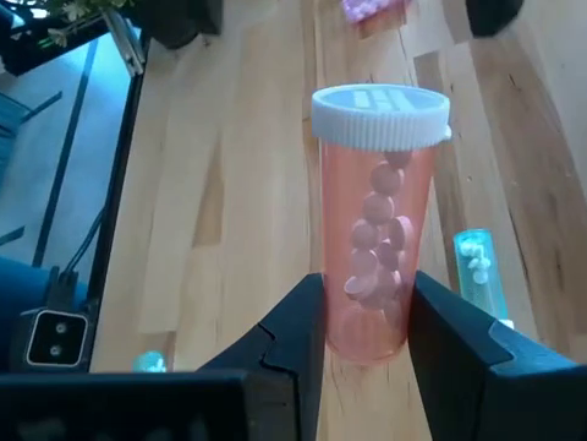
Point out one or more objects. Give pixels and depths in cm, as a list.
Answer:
- white cap (382, 116): 7.0 cm
- pink medicine bottle (377, 233): 8.2 cm

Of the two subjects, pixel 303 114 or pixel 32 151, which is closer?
pixel 303 114

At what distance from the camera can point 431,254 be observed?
0.844ft

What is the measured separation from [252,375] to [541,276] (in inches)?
9.36

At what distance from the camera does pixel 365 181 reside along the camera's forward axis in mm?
78

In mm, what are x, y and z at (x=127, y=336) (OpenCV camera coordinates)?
(-141, 99, 354)

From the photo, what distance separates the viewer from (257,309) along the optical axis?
304 millimetres

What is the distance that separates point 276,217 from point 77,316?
197 millimetres

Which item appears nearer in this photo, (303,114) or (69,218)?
(303,114)

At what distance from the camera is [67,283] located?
37.5cm

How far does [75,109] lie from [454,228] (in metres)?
2.364

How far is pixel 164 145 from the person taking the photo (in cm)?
42.5

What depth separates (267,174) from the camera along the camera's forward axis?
34.7cm

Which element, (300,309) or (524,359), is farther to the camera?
(300,309)

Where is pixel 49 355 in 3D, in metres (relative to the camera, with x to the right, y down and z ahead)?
(-0.195, 0.109, 0.336)

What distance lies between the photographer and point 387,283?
8.7 cm

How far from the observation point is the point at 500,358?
59mm

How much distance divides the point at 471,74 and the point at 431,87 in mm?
31
